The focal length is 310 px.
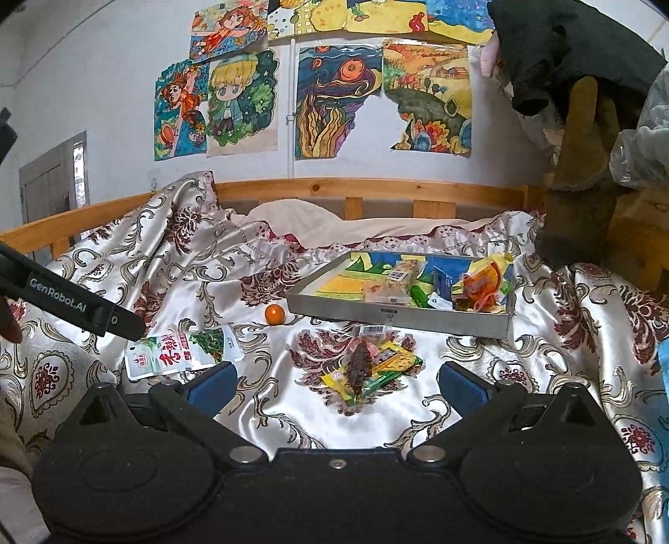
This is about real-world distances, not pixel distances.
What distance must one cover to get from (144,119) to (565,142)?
1.315 metres

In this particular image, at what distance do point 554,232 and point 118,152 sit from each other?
1463 millimetres

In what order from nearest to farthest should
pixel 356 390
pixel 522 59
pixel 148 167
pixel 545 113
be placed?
pixel 356 390 → pixel 522 59 → pixel 545 113 → pixel 148 167

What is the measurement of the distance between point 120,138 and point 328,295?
114.3 centimetres

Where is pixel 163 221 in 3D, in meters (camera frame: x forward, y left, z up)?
(0.619, 0.399, 0.152)

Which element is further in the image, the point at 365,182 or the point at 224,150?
the point at 224,150

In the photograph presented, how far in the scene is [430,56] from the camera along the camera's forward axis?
0.710 metres

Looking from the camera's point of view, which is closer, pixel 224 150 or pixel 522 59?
pixel 522 59

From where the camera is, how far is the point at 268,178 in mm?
924

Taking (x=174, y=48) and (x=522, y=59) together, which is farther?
(x=174, y=48)

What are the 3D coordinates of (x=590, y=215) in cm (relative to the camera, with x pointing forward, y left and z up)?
(38.4, -42.0, 12.2)

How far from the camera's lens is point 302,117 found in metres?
0.842

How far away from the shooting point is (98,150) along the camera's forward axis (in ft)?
3.190

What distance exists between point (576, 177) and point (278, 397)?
1.791 feet

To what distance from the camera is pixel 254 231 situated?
0.756 m

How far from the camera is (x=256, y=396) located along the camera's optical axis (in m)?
0.307

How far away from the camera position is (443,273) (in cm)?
57.0

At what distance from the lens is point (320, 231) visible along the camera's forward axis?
81.5 cm

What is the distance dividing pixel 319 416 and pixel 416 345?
164 millimetres

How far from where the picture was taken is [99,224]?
0.568 metres

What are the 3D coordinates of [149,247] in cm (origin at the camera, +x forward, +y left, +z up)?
(55.0, 38.7, 8.4)

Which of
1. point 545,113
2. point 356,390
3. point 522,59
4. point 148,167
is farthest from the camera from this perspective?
point 148,167

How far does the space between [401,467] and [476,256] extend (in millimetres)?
601
